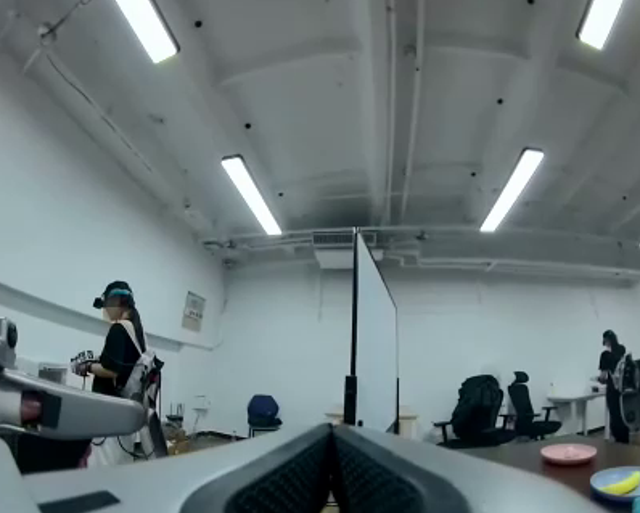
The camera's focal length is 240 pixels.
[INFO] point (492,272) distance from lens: 3.47 m
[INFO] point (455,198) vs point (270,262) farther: Point (270,262)
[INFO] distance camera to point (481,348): 2.98 m
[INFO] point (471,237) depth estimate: 3.62 m
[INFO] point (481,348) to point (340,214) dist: 2.94 m
